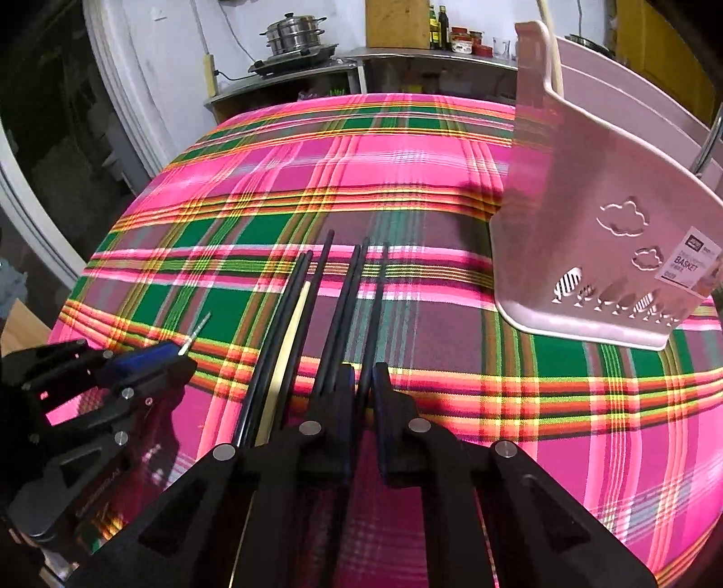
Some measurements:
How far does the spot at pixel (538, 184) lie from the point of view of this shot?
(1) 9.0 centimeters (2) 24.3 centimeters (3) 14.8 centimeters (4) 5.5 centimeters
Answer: (1)
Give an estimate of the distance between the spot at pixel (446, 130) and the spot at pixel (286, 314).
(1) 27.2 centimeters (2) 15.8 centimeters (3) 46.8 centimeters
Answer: (1)
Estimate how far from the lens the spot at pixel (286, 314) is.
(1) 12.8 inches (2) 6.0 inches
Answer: (2)
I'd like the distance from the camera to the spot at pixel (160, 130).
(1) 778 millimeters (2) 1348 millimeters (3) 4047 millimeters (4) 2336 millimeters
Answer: (1)
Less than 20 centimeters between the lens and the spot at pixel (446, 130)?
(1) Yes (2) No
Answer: (2)
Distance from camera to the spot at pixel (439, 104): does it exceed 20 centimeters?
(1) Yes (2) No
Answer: (1)
